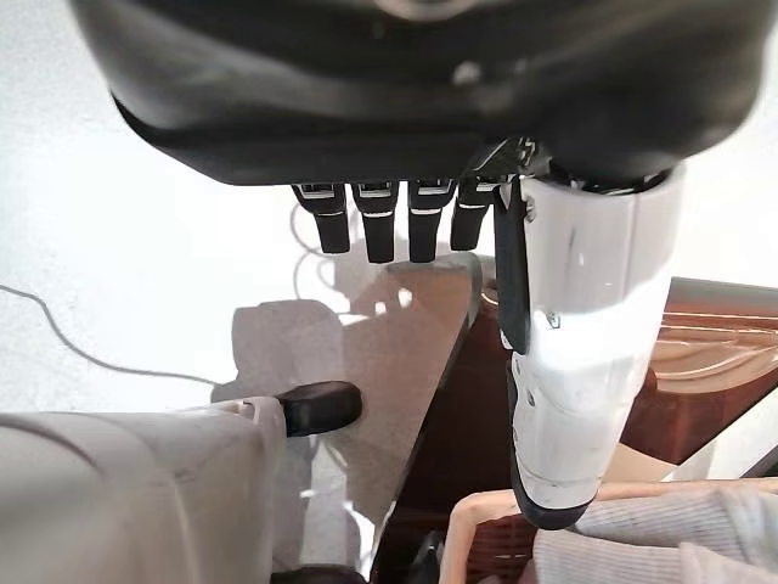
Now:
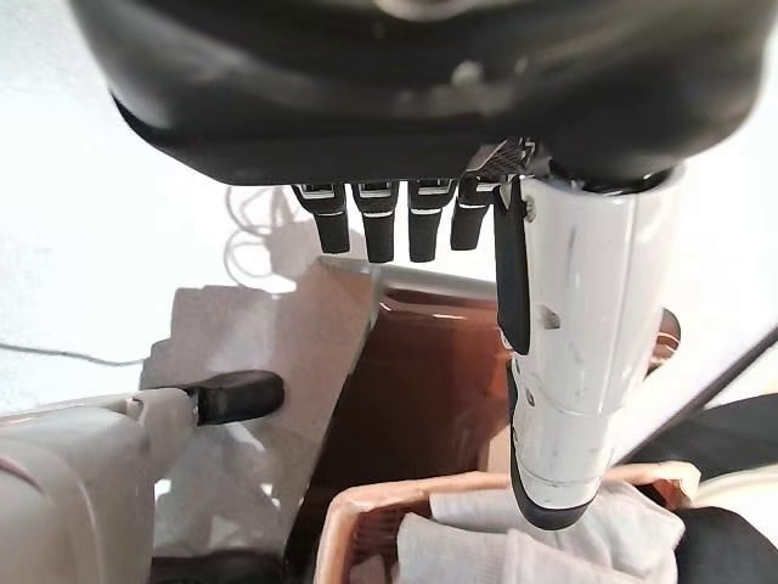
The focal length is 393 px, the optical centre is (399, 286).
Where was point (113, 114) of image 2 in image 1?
hidden
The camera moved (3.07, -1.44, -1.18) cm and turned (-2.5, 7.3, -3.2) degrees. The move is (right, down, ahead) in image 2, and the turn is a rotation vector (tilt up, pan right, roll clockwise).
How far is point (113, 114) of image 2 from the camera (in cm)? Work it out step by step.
Match in image 1: hidden, so can't triangulate
Depth: about 49.8 cm
